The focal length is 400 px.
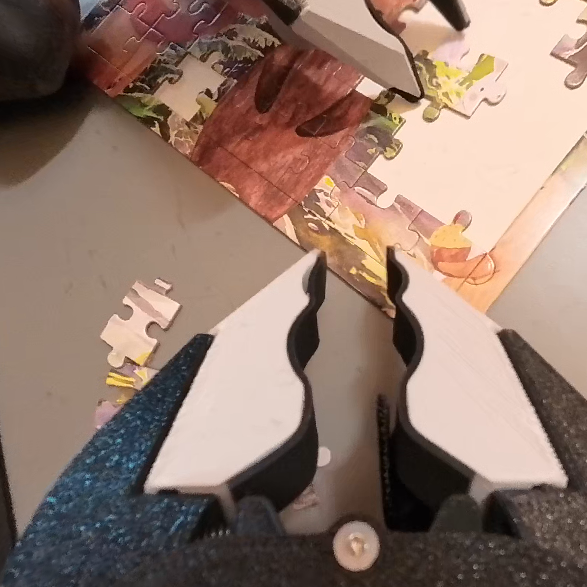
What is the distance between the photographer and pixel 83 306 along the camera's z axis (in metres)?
0.229

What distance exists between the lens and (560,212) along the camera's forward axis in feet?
0.484

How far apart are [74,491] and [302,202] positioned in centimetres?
15.1

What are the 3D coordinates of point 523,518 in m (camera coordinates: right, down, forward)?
(0.034, 0.033, 0.053)

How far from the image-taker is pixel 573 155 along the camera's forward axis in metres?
0.150

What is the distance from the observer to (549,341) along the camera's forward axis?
0.140 meters

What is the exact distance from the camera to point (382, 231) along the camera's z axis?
17.6 cm

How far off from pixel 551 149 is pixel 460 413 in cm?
14.5

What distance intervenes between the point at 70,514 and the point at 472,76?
21.0cm

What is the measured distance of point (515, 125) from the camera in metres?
0.162

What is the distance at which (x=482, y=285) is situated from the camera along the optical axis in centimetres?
15.4

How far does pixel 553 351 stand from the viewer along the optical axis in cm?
13.9

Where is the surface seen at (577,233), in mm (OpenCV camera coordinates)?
(118, -25, 143)

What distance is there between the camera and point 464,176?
16.6 centimetres

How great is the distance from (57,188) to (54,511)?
0.230 metres

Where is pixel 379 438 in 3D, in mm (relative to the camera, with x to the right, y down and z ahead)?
(37, 59, 157)
